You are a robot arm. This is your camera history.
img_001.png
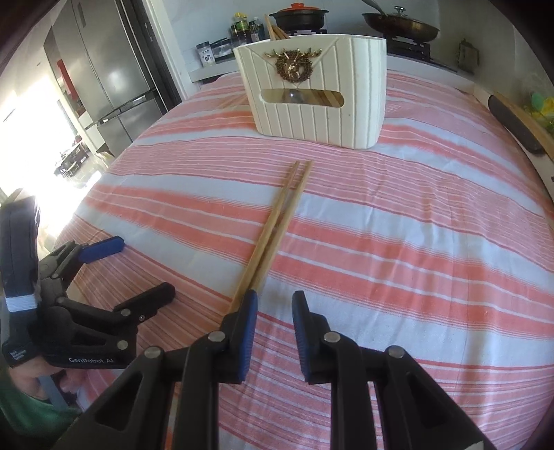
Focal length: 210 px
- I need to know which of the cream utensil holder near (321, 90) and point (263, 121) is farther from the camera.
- Point (263, 121) is further away.
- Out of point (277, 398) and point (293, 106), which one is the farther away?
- Point (293, 106), it's more distant.
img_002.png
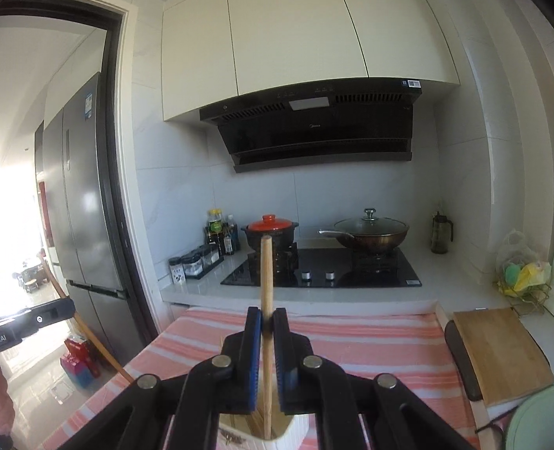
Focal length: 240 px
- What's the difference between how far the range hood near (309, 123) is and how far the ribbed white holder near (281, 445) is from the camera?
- Roughly 76.4cm farther from the camera.
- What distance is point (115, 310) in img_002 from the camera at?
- The camera is 95.4cm from point (115, 310) in img_002.
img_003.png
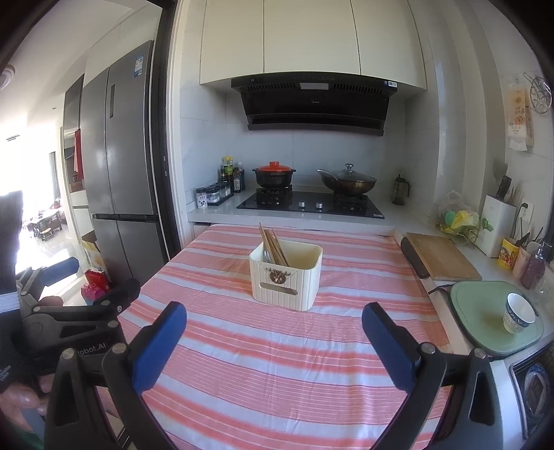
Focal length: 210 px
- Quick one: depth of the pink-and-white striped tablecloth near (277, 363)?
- About 36.5cm from the camera.
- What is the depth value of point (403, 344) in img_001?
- Approximately 10.1cm.
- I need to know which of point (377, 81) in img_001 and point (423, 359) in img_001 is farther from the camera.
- It would be point (377, 81) in img_001.
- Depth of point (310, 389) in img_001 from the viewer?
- The depth is 9.9cm.
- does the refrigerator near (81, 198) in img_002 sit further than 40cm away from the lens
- yes
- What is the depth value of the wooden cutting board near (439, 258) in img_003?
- Roughly 54.7cm.
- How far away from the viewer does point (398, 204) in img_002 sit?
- That's 111.5cm.
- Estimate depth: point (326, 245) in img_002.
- About 125.0cm from the camera.
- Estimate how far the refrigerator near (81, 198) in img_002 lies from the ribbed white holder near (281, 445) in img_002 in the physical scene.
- About 122.1cm.
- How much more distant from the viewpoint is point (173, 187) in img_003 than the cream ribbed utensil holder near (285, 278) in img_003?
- That's about 46.0cm.
